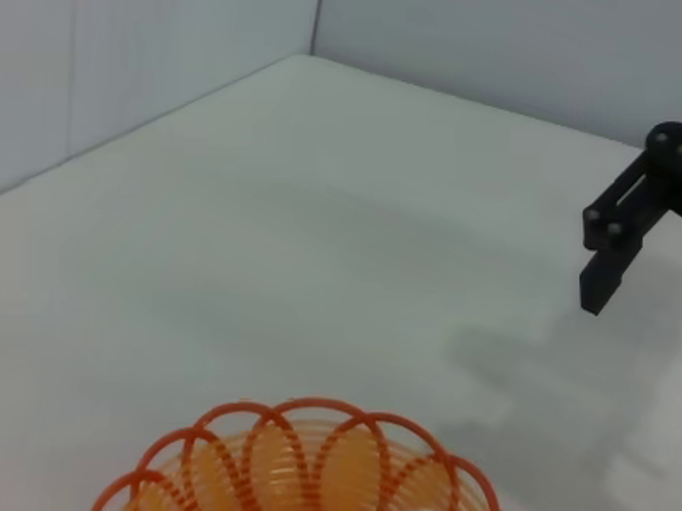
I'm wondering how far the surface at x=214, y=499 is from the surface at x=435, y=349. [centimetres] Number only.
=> 21.2
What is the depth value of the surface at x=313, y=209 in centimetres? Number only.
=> 69.4
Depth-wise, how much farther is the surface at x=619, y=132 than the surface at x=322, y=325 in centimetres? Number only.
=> 37.0
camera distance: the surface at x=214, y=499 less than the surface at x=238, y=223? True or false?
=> true
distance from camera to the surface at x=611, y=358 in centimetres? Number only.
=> 59.7
